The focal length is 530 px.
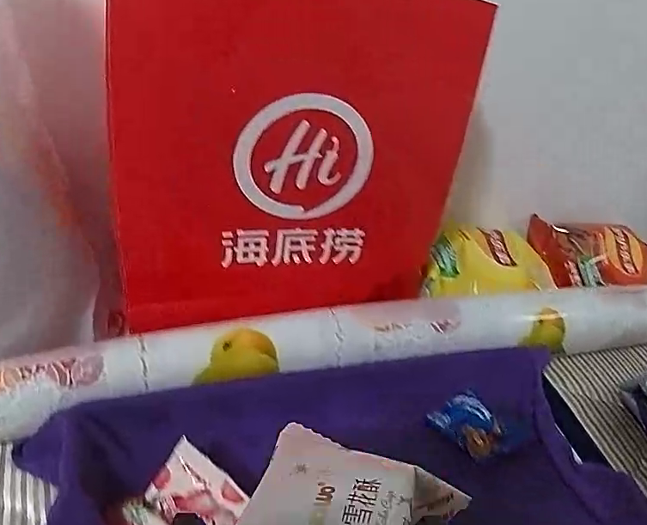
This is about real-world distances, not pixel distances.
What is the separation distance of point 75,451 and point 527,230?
50.7 centimetres

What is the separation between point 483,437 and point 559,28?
1.246 feet

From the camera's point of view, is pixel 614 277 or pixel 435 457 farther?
pixel 614 277

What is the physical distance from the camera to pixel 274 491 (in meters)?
0.106

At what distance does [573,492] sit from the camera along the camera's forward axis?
1.000 ft

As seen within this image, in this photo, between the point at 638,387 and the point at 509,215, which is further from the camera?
the point at 509,215

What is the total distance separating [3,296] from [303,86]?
0.682ft

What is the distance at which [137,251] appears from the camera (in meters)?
0.317

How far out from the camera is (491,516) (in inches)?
11.28

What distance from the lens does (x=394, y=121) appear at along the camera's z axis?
31.9cm

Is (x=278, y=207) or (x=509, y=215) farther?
(x=509, y=215)

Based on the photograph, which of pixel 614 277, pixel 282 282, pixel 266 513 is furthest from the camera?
pixel 614 277

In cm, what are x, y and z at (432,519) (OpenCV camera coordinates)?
(2.4, 5.3, 10.0)

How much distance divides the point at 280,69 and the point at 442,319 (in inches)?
7.84

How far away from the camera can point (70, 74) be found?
1.076ft

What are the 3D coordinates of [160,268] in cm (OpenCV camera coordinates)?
(-10.4, 0.1, 32.9)

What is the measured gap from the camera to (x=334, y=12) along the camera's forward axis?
268 millimetres

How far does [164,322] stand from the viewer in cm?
35.0

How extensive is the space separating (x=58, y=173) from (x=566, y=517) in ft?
1.311

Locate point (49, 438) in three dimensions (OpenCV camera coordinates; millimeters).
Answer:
(-160, 95, 264)

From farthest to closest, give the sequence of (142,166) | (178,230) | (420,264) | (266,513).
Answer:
(420,264) > (178,230) > (142,166) > (266,513)

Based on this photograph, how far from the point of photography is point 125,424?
279 mm

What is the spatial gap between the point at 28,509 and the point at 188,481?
0.103 m
